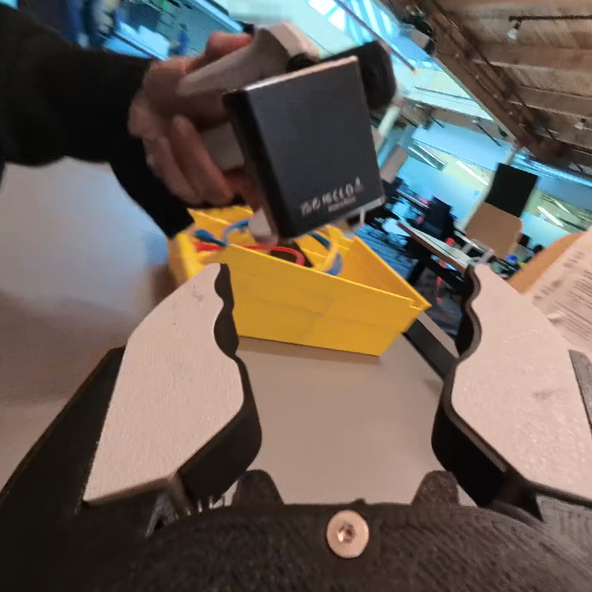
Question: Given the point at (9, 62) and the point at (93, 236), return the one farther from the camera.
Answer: It's the point at (93, 236).

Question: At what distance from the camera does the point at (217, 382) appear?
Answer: Approximately 8.1 centimeters.

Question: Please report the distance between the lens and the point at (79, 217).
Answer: I'd estimate 45.8 centimeters.

